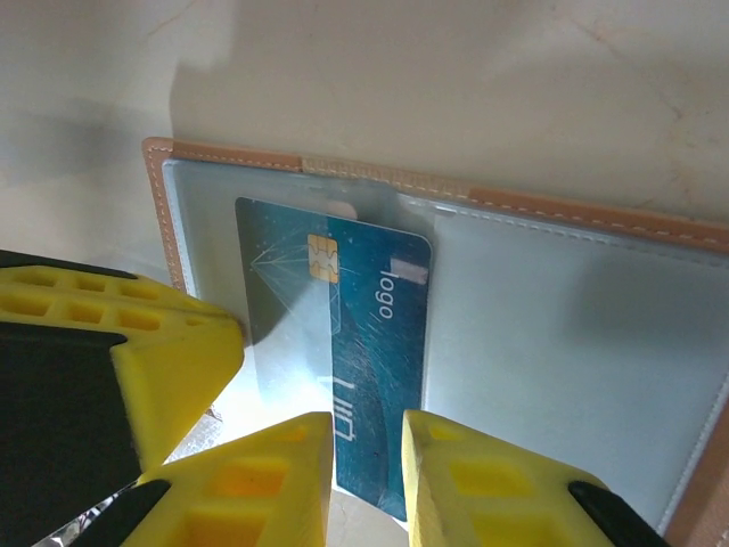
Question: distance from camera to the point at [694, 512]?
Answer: About 0.08 m

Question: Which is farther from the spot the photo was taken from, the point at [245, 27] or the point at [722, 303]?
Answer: The point at [245, 27]

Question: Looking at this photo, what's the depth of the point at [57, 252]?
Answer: About 0.21 m

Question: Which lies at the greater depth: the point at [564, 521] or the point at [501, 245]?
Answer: The point at [501, 245]

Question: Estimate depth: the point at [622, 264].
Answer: About 0.08 m

